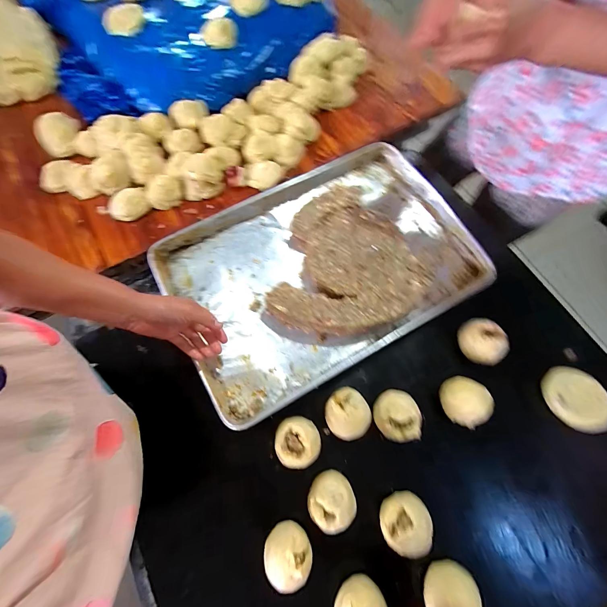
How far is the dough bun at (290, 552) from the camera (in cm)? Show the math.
Endpoints: (287, 519), (287, 594)
Actual size ≈ 11.3 cm
Size in pixels = 594 - 519 = 75 px
Focal length ≈ 280 px
Distance from the camera = focal length * actual size / size in pixels = 280 * 11.3 / 75 = 42.2 cm
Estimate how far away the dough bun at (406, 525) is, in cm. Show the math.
Endpoints: (407, 490), (408, 559)
Actual size ≈ 10.5 cm
Size in pixels = sqrt((408 - 407)^2 + (559 - 490)^2) = 69 px
Distance from the camera = focal length * actual size / size in pixels = 280 * 10.5 / 69 = 42.6 cm
